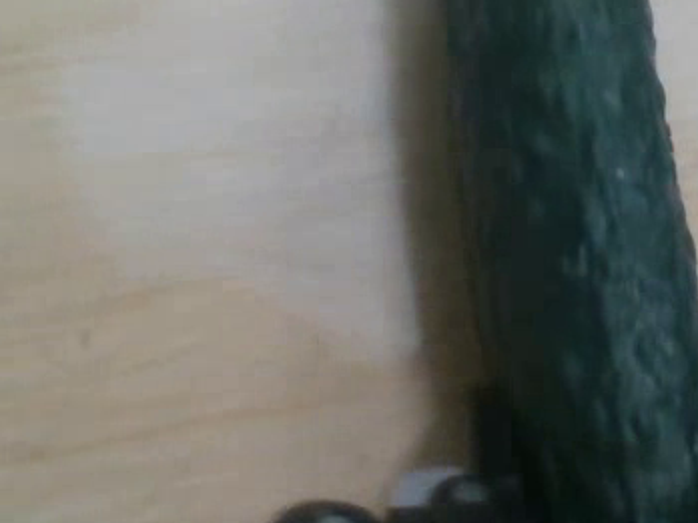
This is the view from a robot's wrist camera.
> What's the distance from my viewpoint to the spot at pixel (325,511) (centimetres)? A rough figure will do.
about 14 cm
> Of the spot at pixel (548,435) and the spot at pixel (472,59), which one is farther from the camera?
the spot at pixel (472,59)
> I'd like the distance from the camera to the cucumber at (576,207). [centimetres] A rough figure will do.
about 18 cm
